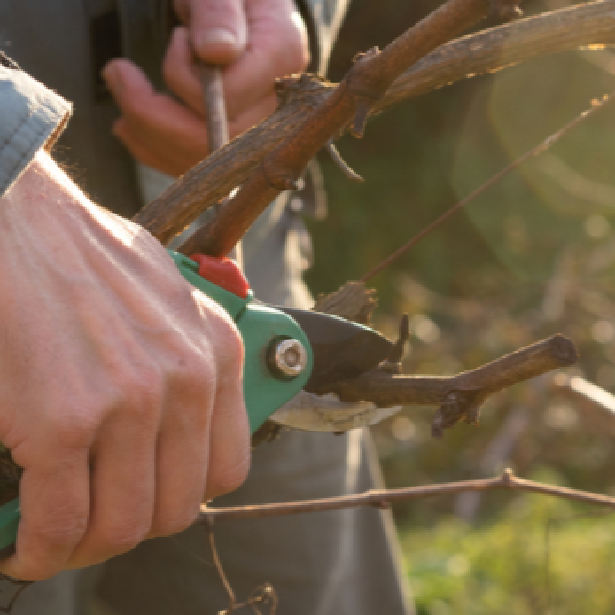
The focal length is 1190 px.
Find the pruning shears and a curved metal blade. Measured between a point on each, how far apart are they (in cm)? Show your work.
Pruning shears: at (268, 396), depth ≈ 44.8 cm
Curved metal blade: at (328, 413), depth ≈ 47.4 cm
Offset in the image plane ≈ 2.1 cm
Depth offset = 47.4 - 44.8 = 2.6 cm
Straight-line distance = sqrt(offset in the image plane^2 + depth offset^2) = sqrt(2.1^2 + 2.6^2) = 3.3 cm
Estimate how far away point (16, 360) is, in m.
0.364
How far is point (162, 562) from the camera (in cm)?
67.6
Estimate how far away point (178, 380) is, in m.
0.372
